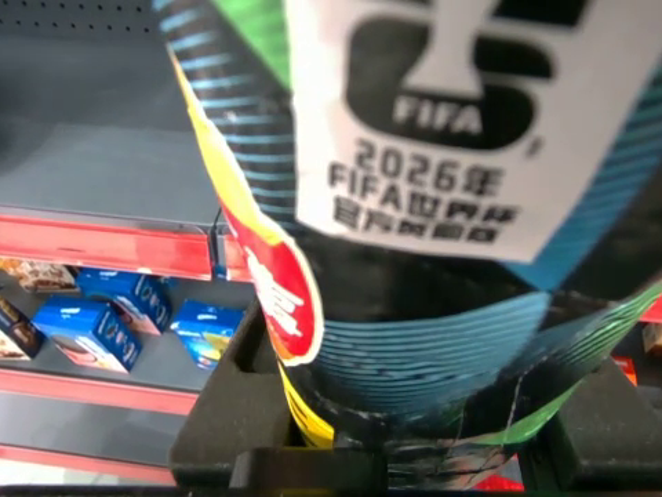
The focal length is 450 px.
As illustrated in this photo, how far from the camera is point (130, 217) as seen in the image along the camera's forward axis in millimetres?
417

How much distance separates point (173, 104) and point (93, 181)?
0.424 feet

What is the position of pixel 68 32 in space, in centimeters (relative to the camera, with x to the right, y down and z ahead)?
(-33.7, -27.9, 60.9)

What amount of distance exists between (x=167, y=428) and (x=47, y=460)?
28.6 cm

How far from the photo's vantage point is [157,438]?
1.038 m

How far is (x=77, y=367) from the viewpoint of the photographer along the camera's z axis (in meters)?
0.743

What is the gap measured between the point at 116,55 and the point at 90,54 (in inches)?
1.30

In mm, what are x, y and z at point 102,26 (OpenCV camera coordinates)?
(-289, -282, 597)

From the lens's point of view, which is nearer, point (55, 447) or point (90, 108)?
point (90, 108)

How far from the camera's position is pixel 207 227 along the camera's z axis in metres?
0.402

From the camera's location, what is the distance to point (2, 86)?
552mm

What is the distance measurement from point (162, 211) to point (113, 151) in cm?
10.6

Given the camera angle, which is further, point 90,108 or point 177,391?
point 177,391

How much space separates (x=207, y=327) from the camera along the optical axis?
66.4cm

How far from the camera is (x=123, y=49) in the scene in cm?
58.9

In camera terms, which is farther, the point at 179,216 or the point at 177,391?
the point at 177,391

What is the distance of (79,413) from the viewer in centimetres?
108.3

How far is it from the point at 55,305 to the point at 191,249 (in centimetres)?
39.1

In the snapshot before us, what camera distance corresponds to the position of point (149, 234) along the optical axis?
407mm

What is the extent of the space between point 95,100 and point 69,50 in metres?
0.125

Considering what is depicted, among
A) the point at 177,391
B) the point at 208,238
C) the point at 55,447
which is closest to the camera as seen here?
the point at 208,238

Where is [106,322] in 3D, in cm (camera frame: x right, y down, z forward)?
(-31.7, 10.5, 67.0)

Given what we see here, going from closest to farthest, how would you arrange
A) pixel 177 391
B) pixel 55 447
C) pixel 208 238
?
pixel 208 238 < pixel 177 391 < pixel 55 447
